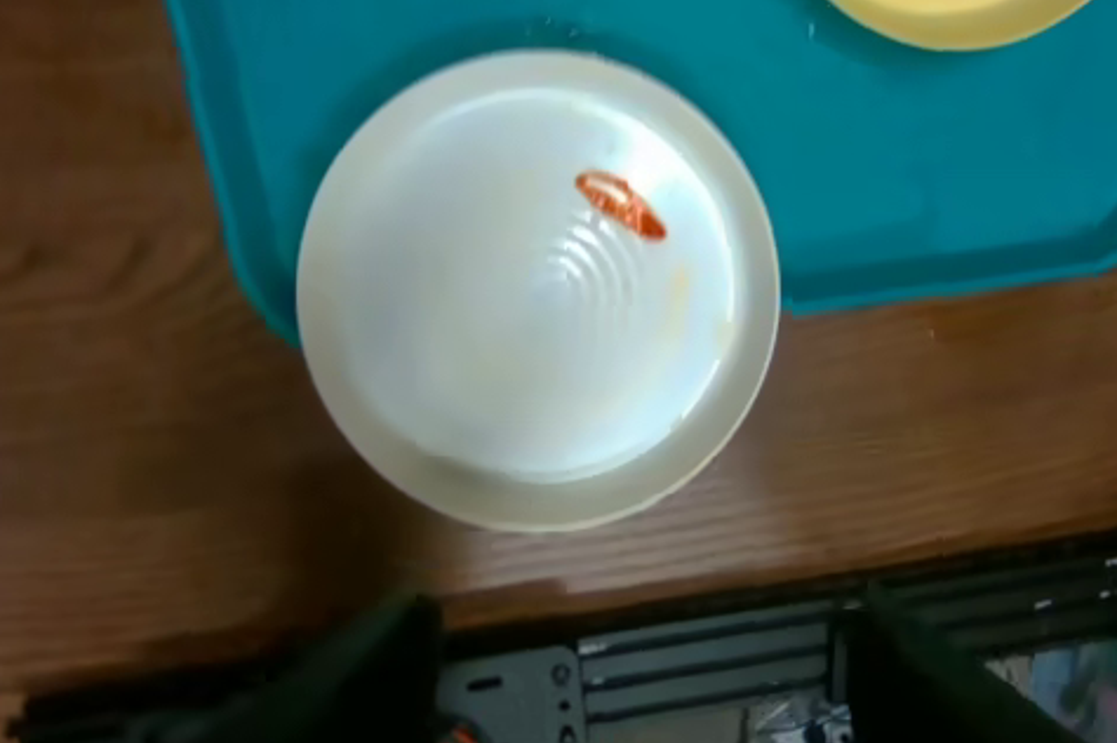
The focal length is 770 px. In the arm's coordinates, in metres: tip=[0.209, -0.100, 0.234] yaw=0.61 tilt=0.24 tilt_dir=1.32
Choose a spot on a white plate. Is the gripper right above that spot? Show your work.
White plate: pixel (537, 283)
Where the gripper would land: (541, 267)
Offset right in the image ≈ -0.002 m
Offset up in the image ≈ -0.006 m
Image right, in the arm's axes = (cos(yaw), sin(yaw)) = (cos(0.61), sin(0.61)) = (0.820, 0.573)
Image up, in the arm's axes = (-sin(yaw), cos(yaw)) = (-0.573, 0.820)
Move = offset right × image right + offset up × image up = -0.002 × (0.820, 0.573) + (-0.006) × (-0.573, 0.820) = (0.002, -0.006) m
Goal = tip + move = (0.209, -0.100) + (0.002, -0.006) = (0.211, -0.106) m
Length of the move = √(0.002² + (-0.006)²) = 0.006 m
Lined up (within 0.02 m)? 0.006 < 0.02, so yes
